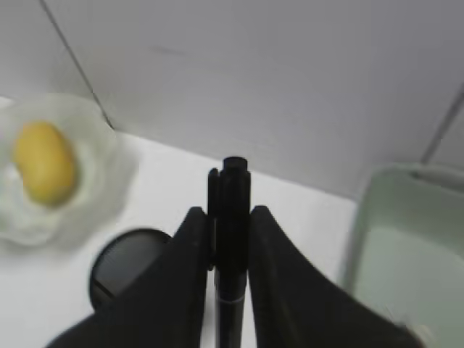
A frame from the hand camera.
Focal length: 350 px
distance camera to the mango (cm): 40.9
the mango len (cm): 10.4
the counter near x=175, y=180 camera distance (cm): 43.3
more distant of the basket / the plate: plate
